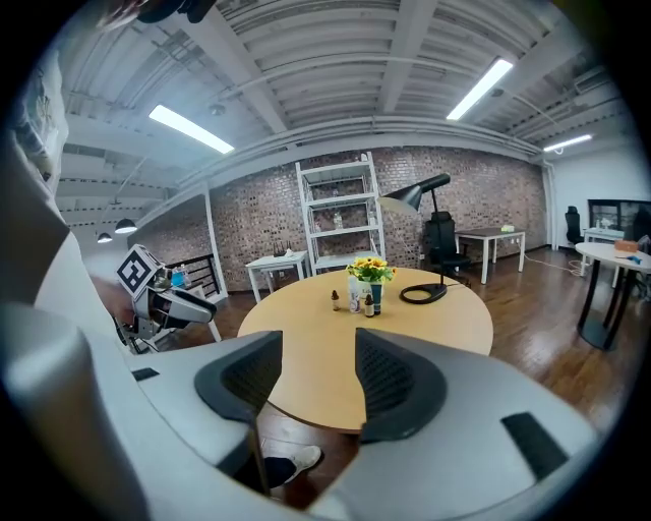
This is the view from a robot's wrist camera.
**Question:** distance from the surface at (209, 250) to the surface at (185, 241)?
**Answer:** about 3.0 feet

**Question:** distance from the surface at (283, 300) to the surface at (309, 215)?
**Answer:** about 6.5 feet

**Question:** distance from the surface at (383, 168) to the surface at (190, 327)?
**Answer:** about 13.9 feet

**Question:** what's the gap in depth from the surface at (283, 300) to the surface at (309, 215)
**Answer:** about 5.8 feet

